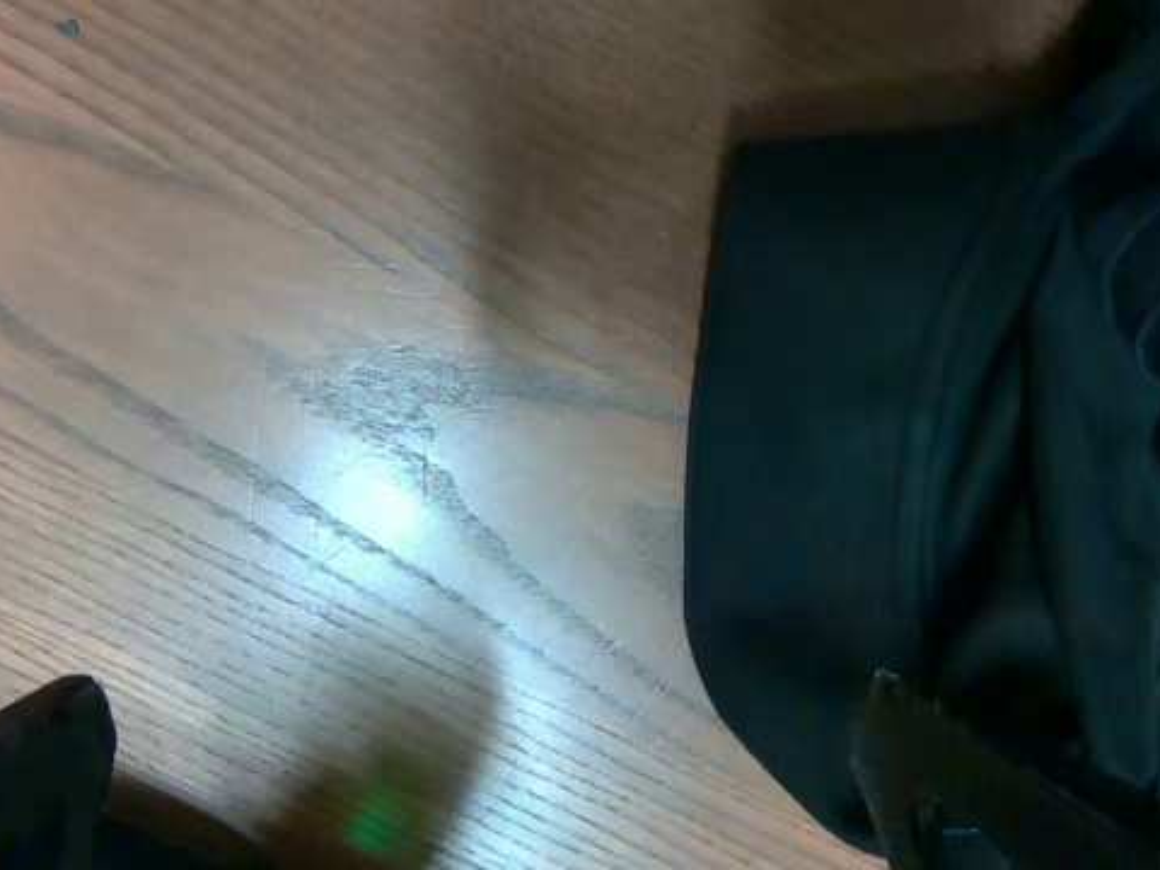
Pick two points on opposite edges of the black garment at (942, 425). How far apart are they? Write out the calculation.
Actual size ≈ 12.4 cm
Edges: (692, 425), (1156, 425)
Apparent size = 1156 − 692 = 464 px
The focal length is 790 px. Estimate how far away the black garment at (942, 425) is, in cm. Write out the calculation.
Distance from the camera = focal length × actual size ÷ apparent size = 790 × 12.4 ÷ 464 = 21.1 cm
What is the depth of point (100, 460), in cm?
23.9
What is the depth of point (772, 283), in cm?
21.4
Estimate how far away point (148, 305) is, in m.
0.227
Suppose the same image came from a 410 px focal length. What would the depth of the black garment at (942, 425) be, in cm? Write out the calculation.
Distance from the camera = focal length × actual size ÷ apparent size = 410 × 12.4 ÷ 464 = 11.0 cm
